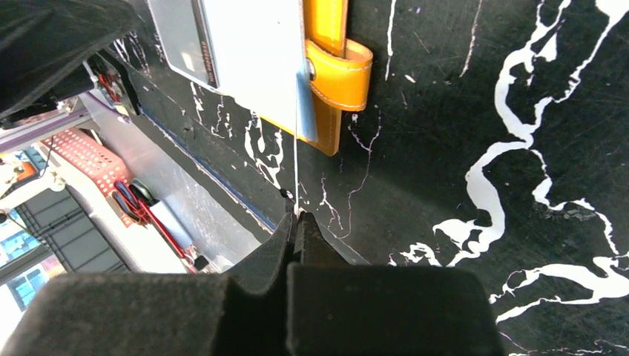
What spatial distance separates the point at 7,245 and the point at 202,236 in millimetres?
2613

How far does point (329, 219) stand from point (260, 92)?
0.320 ft

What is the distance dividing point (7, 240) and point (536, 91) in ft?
10.468

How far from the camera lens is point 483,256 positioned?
0.143 m

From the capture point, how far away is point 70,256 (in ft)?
7.252

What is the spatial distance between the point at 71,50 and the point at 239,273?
0.149m

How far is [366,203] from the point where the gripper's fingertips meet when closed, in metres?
0.049

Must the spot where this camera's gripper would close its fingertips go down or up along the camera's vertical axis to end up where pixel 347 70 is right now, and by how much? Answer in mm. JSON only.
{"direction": "up", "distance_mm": 60}

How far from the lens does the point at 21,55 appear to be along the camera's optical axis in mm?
142

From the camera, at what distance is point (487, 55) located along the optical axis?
0.097 meters

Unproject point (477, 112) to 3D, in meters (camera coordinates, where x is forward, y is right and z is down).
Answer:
(0.109, 0.055, -0.023)

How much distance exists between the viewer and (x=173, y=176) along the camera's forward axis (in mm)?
479

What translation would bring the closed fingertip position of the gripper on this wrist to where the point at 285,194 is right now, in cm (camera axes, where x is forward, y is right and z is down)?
(9.5, -1.4, -0.7)

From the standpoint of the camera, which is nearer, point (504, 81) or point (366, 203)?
point (504, 81)

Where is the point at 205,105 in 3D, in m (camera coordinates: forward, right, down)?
(0.257, -0.088, -0.061)

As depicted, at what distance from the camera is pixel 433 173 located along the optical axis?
0.136m

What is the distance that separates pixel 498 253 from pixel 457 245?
19 millimetres

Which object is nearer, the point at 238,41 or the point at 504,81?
the point at 504,81

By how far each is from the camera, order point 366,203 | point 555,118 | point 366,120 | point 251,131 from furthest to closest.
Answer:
point 251,131, point 366,203, point 366,120, point 555,118

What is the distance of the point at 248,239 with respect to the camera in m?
0.381

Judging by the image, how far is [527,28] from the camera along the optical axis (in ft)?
0.284

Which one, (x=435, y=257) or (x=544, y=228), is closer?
(x=544, y=228)

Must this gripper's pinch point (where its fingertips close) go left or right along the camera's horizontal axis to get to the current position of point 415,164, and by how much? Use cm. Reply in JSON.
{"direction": "right", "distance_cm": 5.2}

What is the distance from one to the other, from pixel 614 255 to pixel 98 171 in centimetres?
84.9

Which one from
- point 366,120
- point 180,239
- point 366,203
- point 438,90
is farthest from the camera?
point 180,239

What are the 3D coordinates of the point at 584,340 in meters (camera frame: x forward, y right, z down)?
(0.131, 0.111, 0.065)

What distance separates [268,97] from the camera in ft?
0.551
